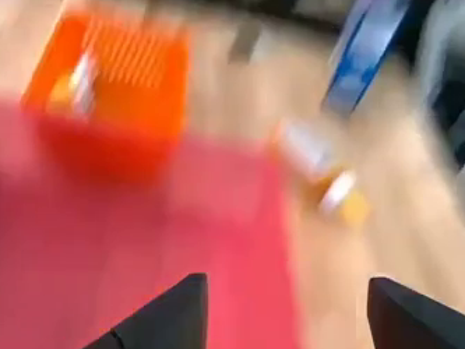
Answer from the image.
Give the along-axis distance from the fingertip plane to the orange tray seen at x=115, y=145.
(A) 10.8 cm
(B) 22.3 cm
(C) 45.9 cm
(B)
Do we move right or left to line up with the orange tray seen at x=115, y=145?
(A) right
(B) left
(B)
